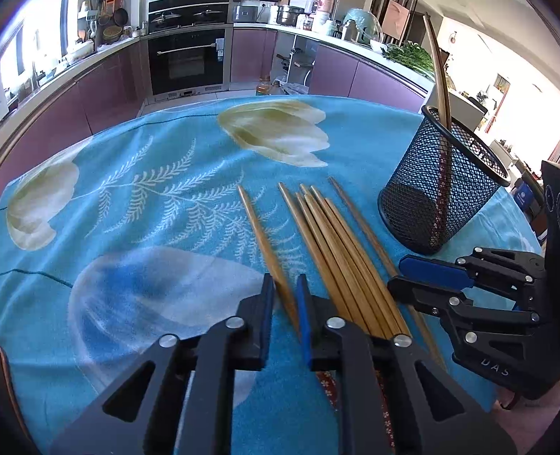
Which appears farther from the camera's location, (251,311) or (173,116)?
(173,116)

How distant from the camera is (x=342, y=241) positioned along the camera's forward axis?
15.2 cm

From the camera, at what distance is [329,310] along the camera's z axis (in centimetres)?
9.1

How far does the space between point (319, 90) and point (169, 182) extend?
129.6 centimetres

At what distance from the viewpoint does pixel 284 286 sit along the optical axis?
12.8 cm

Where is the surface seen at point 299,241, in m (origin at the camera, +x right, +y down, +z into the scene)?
(0.013, 0.010, 0.149)

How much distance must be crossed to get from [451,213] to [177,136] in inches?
9.96

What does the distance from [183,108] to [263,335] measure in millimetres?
248

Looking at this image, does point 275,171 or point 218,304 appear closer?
point 218,304

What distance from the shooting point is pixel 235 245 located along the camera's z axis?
0.459ft

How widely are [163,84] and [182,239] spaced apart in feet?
7.651

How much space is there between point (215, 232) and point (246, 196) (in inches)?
1.50

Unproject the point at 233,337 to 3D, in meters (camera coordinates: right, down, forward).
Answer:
(-0.017, 0.041, 0.072)

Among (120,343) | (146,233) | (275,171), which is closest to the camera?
(120,343)

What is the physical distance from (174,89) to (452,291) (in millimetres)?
2465

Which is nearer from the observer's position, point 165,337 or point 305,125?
point 165,337

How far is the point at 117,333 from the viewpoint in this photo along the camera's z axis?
0.301ft

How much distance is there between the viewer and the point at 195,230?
0.141 meters

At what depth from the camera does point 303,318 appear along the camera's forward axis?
8.8 centimetres

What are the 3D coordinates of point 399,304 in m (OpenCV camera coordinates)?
(0.081, 0.053, 0.127)

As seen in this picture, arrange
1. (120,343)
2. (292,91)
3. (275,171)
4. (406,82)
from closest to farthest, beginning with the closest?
(120,343) < (275,171) < (406,82) < (292,91)

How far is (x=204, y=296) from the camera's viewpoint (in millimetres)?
118

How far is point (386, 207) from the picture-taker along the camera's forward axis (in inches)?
6.69
